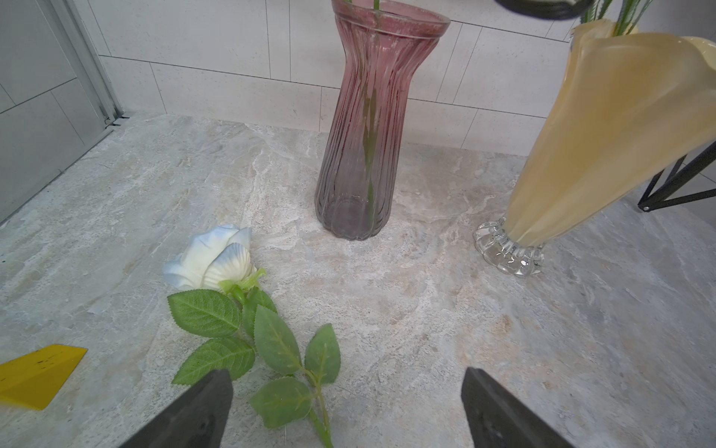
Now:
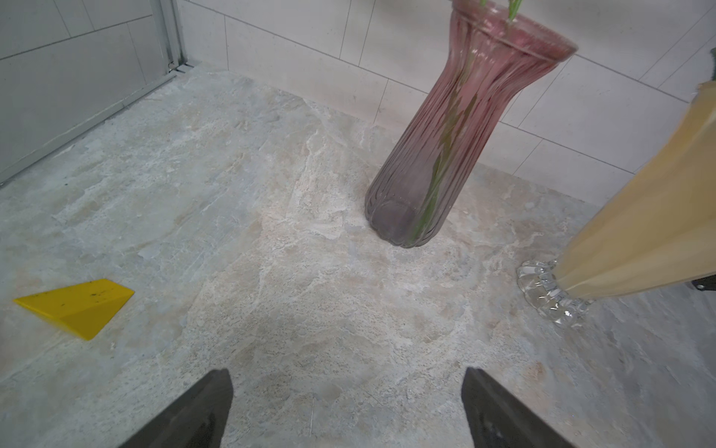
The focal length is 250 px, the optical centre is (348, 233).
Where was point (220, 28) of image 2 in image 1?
[148, 75]
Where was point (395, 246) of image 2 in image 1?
[352, 241]
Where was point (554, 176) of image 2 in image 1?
[499, 141]
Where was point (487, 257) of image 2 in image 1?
[443, 229]
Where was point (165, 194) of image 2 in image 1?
[111, 246]
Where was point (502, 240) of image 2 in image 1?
[456, 211]
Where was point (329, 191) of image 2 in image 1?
[280, 205]
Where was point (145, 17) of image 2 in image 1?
[68, 81]
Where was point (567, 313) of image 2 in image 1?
[524, 262]
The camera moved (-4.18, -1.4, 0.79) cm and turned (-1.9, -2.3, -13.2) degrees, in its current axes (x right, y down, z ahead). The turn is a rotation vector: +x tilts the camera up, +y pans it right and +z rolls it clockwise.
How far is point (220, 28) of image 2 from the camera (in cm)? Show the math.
Match in image 1: (148, 75)
Lens distortion: small, but non-square pixels can throw off triangulation
Depth by eye ≈ 44.3 cm
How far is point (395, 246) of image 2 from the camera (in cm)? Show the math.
Match in image 1: (352, 241)
Lens distortion: small
Without the rotation = (352, 241) rotated by (1.9, 2.3, 13.2) degrees = (361, 235)
Disparity in x = 361 - 395 = -34 px
Pixels from centre = 361 - 348 = 13 px
Depth = (focal length * move right - pixels from centre * move ahead) / disparity = (250 * (-4.18) - 13 * 0.79) / (-34) = (-1045 - 10.27) / (-34) = -1055.27 / (-34) = 31.0 cm
